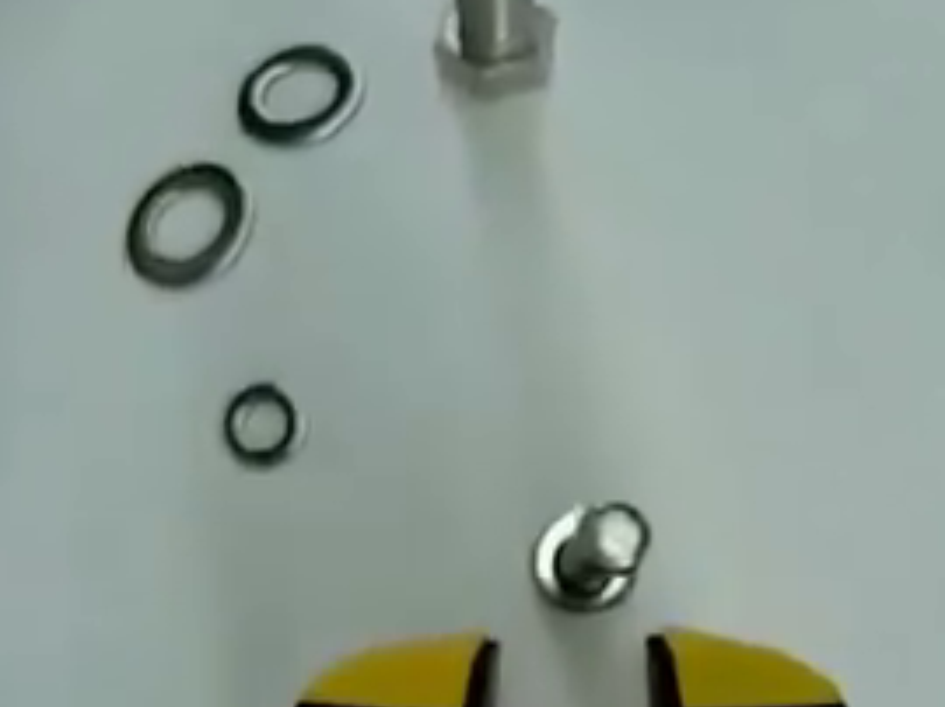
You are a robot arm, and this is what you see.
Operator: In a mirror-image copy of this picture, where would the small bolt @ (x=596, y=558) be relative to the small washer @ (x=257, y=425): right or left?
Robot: Left.
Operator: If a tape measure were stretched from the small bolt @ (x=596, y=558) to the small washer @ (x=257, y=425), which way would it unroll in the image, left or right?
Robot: Left.
